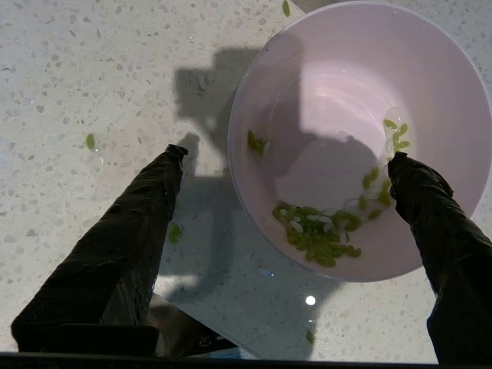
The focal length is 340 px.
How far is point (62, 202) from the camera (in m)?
0.176
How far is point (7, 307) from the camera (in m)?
0.174
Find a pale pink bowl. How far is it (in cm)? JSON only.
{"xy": [357, 77], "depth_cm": 19.0}
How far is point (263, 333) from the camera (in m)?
0.199
